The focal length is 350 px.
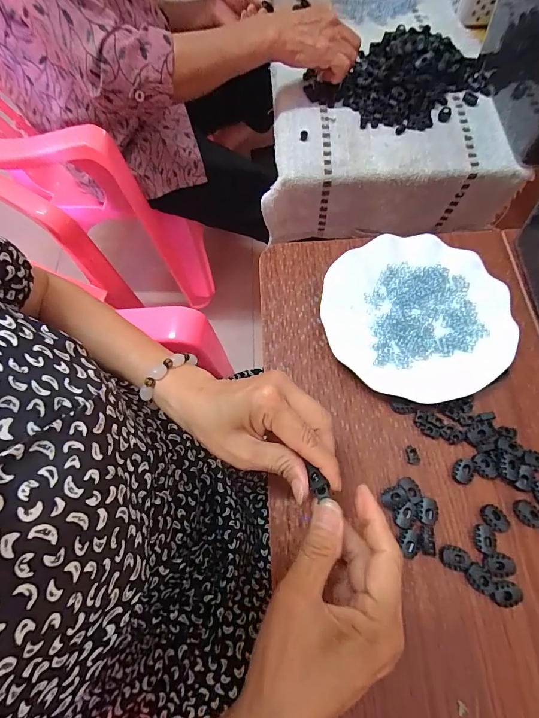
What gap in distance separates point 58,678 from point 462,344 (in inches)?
15.69

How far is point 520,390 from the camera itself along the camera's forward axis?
34.5 centimetres

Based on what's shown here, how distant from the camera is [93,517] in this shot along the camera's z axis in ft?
0.67

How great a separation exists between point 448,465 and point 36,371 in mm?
337

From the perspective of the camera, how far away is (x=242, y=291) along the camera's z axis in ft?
3.48

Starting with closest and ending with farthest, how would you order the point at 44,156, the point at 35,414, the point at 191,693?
1. the point at 35,414
2. the point at 191,693
3. the point at 44,156

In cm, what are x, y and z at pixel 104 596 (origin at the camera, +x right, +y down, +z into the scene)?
(-9.8, 14.2, 20.9)

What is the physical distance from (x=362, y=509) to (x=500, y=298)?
0.875 feet

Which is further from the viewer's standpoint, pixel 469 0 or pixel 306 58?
pixel 469 0

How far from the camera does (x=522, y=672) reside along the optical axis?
0.867 feet

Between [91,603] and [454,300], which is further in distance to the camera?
[454,300]

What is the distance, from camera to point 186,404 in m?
0.27

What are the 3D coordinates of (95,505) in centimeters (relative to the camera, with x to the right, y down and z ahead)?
(-10.3, 8.7, 20.9)

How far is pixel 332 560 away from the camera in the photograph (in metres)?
0.21

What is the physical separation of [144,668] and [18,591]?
0.905 ft

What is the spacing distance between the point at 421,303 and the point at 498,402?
0.12 metres

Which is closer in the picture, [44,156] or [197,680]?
[197,680]

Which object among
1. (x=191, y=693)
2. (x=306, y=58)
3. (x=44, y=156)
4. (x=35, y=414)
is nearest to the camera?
(x=35, y=414)

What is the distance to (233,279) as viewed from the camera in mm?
1043

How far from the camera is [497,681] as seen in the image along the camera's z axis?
10.34 inches

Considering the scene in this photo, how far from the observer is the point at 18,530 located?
0.575ft

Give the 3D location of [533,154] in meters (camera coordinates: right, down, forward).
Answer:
(0.348, -0.270, 0.463)
